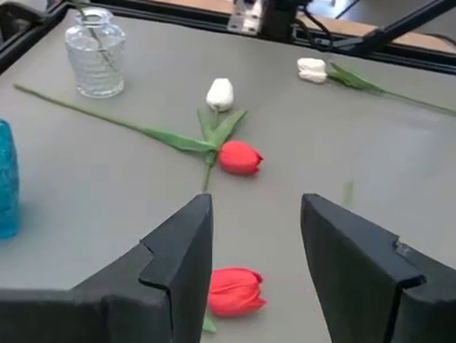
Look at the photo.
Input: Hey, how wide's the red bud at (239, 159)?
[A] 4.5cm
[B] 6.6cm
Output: [A]
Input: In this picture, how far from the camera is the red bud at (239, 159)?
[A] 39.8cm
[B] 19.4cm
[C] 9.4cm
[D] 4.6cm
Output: [A]
